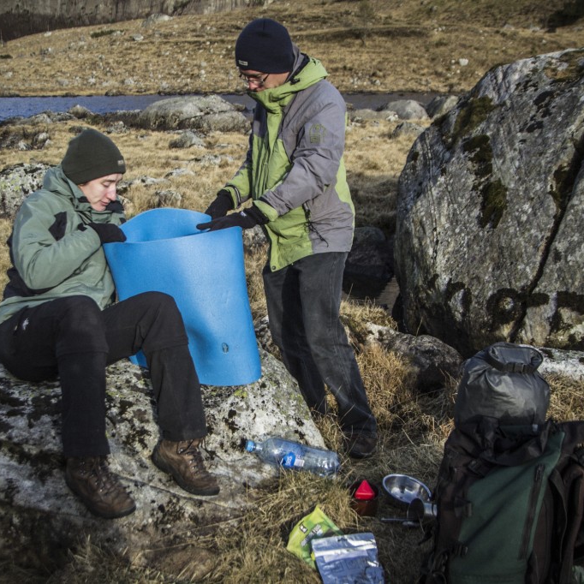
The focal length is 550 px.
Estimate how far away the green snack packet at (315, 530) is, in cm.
253.1
